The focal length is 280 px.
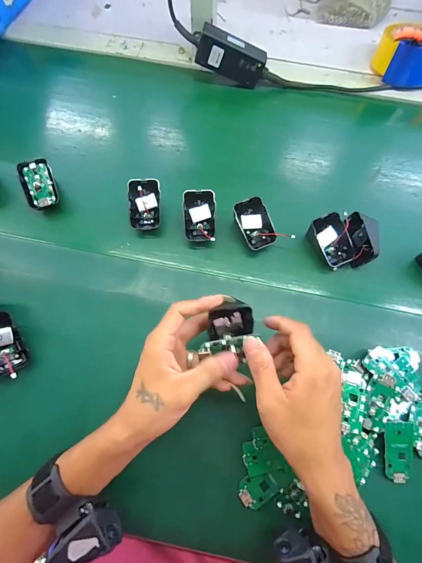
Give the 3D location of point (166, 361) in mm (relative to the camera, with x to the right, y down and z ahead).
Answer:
(-40, 71, 251)

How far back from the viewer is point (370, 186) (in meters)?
0.44

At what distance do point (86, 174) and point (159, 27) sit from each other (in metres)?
0.38

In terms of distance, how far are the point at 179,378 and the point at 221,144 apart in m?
0.39

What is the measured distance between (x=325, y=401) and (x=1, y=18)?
0.84 m

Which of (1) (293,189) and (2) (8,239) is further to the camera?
(1) (293,189)

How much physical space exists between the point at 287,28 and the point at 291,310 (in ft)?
1.98

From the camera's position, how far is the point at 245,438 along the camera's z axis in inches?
13.04

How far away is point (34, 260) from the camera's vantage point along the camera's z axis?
37.5 centimetres

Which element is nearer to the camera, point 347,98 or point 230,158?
point 230,158

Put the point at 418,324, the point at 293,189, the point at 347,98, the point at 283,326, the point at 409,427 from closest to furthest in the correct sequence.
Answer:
the point at 283,326 → the point at 409,427 → the point at 418,324 → the point at 293,189 → the point at 347,98

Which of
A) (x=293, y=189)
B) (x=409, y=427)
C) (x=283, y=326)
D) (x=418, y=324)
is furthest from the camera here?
(x=293, y=189)

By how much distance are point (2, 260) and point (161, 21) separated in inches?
22.81

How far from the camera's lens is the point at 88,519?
23.5cm

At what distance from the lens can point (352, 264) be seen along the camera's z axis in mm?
391

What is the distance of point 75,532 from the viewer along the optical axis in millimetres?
238

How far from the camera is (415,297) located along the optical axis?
1.285 ft

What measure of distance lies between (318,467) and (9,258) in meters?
0.42

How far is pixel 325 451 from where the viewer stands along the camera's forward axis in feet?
0.75

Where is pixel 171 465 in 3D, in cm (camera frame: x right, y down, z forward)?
(-4.5, 20.6, 31.4)

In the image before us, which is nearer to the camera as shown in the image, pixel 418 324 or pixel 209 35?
pixel 418 324

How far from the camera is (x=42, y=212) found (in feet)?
1.38

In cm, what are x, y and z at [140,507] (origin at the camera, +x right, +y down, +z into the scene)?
(-7.2, 23.2, 28.9)
